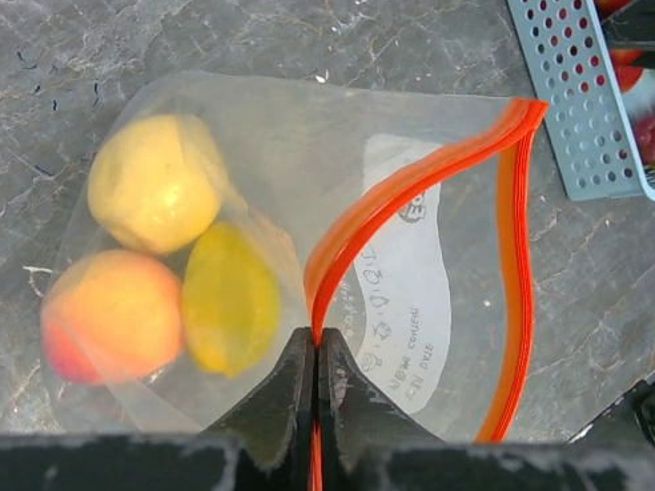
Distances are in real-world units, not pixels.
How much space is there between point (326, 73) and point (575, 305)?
0.299m

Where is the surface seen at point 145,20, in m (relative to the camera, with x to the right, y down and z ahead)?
(-0.122, -0.151, 0.353)

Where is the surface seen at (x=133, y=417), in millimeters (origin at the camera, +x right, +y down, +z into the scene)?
(-125, 111, 328)

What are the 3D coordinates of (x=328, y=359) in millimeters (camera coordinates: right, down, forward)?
(0, 26, 116)

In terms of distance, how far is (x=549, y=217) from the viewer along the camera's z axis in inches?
18.23

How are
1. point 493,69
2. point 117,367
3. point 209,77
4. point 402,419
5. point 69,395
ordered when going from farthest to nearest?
point 493,69, point 209,77, point 69,395, point 117,367, point 402,419

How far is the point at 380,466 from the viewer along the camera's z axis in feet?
0.108

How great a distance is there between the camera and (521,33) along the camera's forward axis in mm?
462

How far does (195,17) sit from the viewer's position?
0.365 m

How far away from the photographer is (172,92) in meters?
0.354

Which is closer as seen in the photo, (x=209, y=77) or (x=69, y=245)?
(x=69, y=245)

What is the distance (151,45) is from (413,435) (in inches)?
13.67

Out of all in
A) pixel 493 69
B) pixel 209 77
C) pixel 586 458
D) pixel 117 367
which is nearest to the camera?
pixel 586 458

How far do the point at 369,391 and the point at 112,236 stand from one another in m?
0.255

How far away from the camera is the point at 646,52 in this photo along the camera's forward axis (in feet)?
1.426

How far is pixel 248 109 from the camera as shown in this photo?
0.389 m

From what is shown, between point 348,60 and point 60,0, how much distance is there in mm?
199

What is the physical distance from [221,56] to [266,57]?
0.108 feet

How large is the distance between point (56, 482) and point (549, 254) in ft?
1.572

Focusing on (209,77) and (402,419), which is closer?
(402,419)

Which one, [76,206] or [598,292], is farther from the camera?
[598,292]

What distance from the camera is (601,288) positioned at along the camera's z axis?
48.0 centimetres

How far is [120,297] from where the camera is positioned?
28.7cm
